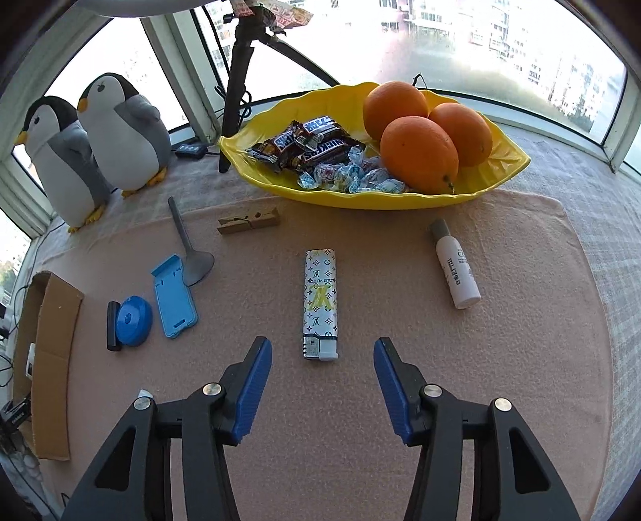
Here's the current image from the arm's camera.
From the lens, the point at (x=432, y=188) is about 7.1 in away.
From the lens, the point at (x=407, y=393) is about 2.9 in away.
From the lens, the point at (x=419, y=161) is about 6.7 in away.
From the lens, the point at (x=275, y=111) is about 9.5 in away.
From the lens, the point at (x=400, y=303) is about 6.8 in away.
From the lens, the point at (x=392, y=169) is about 7.5 in away.
